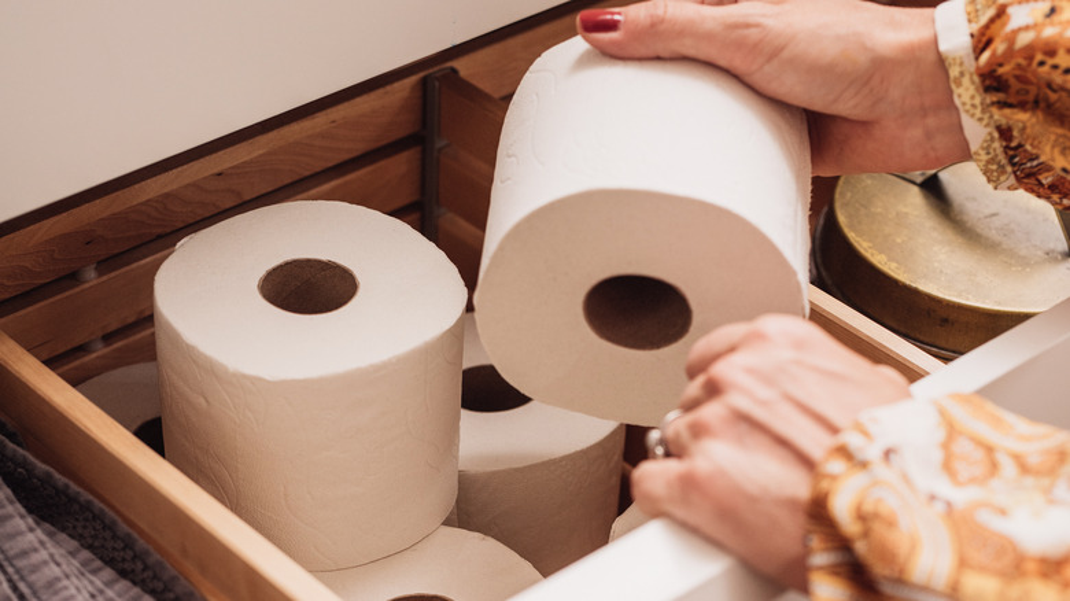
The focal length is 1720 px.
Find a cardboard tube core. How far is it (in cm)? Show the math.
Position in the image: (637, 312)
Edge pixels: (583, 305), (690, 320)
Span in the image = sqrt((690 - 583)^2 + (320 - 305)^2) = 108 px
Real span: about 3.9 cm
Distance = focal length * real span / span in the image = 1720 * 3.9 / 108 = 62.1 cm
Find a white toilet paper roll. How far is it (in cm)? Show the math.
Position in the image: (637, 225)
Edge pixels: (538, 398), (722, 72)
Span in the image = sqrt((722 - 538)^2 + (398 - 72)^2) = 374 px
Real span: about 12.5 cm
Distance = focal length * real span / span in the image = 1720 * 12.5 / 374 = 57.5 cm
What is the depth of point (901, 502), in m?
0.464
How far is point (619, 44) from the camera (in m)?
0.590
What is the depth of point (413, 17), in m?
0.731
